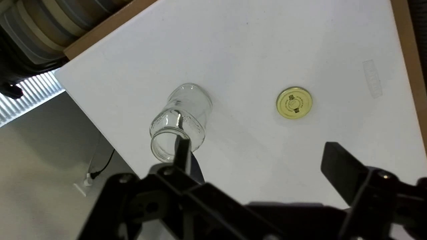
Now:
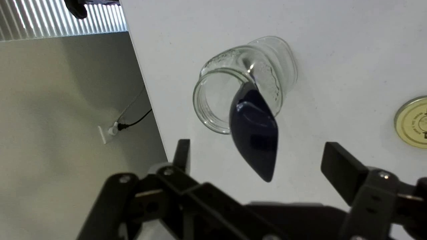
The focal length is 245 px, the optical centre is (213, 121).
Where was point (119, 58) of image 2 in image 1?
[67, 117]
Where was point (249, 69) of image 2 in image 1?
[177, 121]
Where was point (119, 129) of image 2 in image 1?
[93, 178]
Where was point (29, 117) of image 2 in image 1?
[11, 203]
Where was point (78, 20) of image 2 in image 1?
[16, 100]
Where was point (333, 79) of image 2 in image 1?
[234, 96]
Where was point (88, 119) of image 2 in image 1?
[62, 182]
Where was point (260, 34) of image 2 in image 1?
[178, 83]
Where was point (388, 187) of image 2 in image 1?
on the gripper
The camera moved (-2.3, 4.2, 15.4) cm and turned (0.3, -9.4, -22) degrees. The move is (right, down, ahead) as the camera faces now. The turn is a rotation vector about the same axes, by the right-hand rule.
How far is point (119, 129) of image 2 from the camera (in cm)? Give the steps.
Match in image 1: (93, 178)
Lens distortion: small
Corrected for the turn = (93, 178) rotated by (-0.3, 9.4, 22) degrees = (127, 137)
Disparity in x = 127 - 119 = 8 px, too small to triangulate
Estimated depth ~ 92.2 cm
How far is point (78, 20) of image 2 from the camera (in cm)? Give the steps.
Match in image 1: (16, 100)
Lens distortion: small
Corrected for the turn = (16, 100) rotated by (-0.3, 9.4, 22) degrees = (93, 46)
Disparity in y = 46 - 20 = 26 px
Pixels from centre = 46 - 121 = -75 px
Depth = (focal length * move down - pixels from centre * move ahead) / disparity = (245 * 4.2 - (-75) * 15.4) / 26 = (1029 - (-1155)) / 26 = 2184 / 26 = 84.0 cm
